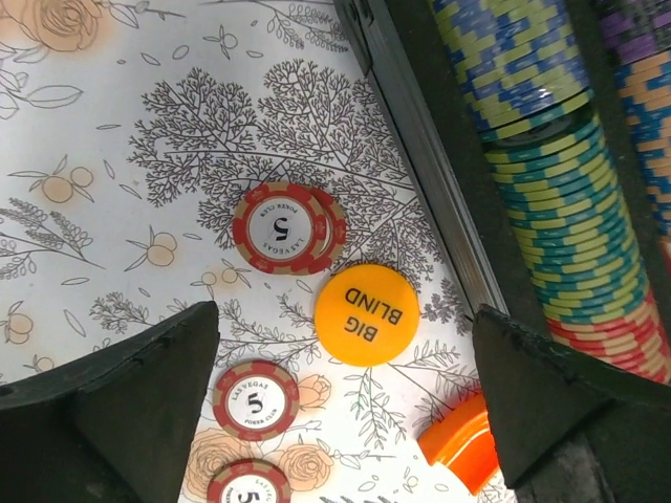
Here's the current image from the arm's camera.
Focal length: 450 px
depth check: point (242,418) beyond point (117,375)?
[1] Yes
[2] No
[1]
How far is point (429,253) from where the picture was taken?
[1] 5.8 inches
[2] 2.9 inches
[3] 8.2 inches
[4] 4.1 inches
[3]
What distance separates point (365,412) from the camera?
[1] 8.6 inches
[2] 14.7 inches
[1]
